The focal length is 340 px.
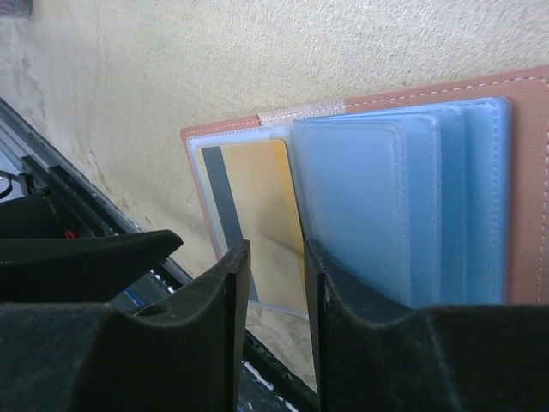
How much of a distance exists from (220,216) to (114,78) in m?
0.123

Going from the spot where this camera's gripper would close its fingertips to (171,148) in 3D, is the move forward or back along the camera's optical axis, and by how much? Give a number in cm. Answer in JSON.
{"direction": "forward", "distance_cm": 5.4}

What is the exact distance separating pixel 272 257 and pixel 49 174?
0.349m

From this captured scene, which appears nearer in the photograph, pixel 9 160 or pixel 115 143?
pixel 115 143

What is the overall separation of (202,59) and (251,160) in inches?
2.14

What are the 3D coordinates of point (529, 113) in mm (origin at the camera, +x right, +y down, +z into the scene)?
(65, -25, 86)

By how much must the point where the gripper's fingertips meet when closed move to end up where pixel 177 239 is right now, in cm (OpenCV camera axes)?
(-5.2, -0.1, 2.6)

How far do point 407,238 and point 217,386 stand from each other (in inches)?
3.19

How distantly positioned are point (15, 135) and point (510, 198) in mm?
550

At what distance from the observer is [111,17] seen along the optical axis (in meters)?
0.199

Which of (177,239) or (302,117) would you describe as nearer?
(302,117)

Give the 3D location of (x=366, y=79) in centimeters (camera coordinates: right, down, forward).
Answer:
(2.9, -4.3, 11.1)

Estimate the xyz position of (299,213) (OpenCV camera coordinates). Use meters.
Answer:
(0.009, 0.001, 0.151)

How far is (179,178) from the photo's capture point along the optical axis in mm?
210

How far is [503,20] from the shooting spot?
0.083 metres

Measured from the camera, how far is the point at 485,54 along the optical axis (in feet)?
0.288

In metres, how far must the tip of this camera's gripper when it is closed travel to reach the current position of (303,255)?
0.016

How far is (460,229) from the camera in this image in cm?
11.0

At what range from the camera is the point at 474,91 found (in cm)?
9.2

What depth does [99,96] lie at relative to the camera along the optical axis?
244mm

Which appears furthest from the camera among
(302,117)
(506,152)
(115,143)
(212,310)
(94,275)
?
(115,143)

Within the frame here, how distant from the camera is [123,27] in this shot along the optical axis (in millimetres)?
193

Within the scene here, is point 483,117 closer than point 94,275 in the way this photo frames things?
Yes

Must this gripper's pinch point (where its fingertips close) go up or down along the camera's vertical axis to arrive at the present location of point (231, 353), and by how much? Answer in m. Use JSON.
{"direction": "down", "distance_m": 0.021}

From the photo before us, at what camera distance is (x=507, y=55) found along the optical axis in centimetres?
8.5

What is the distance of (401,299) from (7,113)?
1.751 ft

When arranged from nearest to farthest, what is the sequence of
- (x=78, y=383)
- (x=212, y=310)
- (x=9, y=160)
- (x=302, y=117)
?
1. (x=78, y=383)
2. (x=212, y=310)
3. (x=302, y=117)
4. (x=9, y=160)
